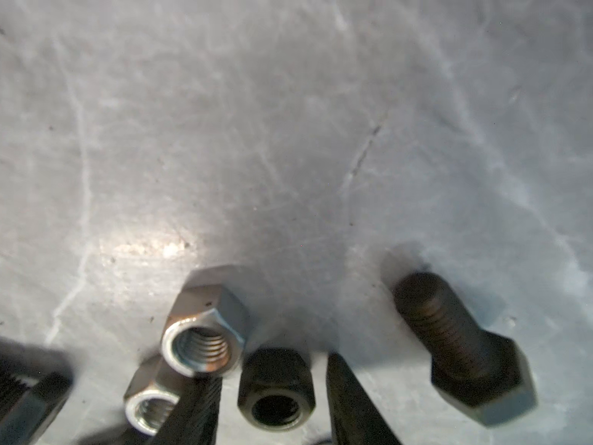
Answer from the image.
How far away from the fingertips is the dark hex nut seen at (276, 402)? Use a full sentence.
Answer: The Euclidean distance from the gripper fingertips to the dark hex nut seen at (276, 402) is 1.0 cm.
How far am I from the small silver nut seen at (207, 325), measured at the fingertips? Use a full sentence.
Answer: From the end effector fingertips to the small silver nut seen at (207, 325) it is 3.6 cm.
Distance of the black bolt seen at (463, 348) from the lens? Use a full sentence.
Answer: The range from the camera to the black bolt seen at (463, 348) is 7.2 cm.
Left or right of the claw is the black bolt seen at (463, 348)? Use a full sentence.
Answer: With respect to the fingers, the black bolt seen at (463, 348) is located on the right.
